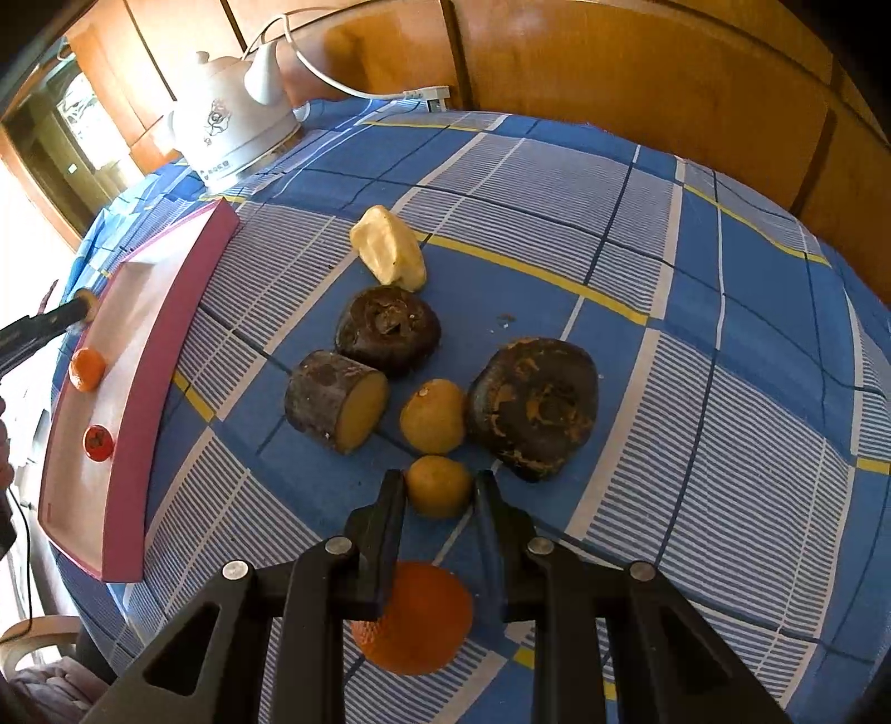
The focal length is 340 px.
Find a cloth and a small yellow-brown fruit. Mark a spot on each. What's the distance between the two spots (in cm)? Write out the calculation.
Cloth: at (675, 476), depth ≈ 11.2 cm
Small yellow-brown fruit: at (431, 418), depth ≈ 12.0 cm
Offset in the image plane ≈ 10.2 cm
Depth offset = 12.0 - 11.2 = 0.8 cm
Distance = sqrt(offset in the image plane^2 + depth offset^2) = sqrt(10.2^2 + 0.8^2) = 10.2 cm
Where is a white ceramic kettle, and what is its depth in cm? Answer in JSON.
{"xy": [243, 126], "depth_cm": 24.6}
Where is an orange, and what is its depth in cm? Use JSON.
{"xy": [422, 629], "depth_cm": 7.8}
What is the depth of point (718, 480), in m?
0.106
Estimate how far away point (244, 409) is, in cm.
15.7
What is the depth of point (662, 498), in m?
0.109
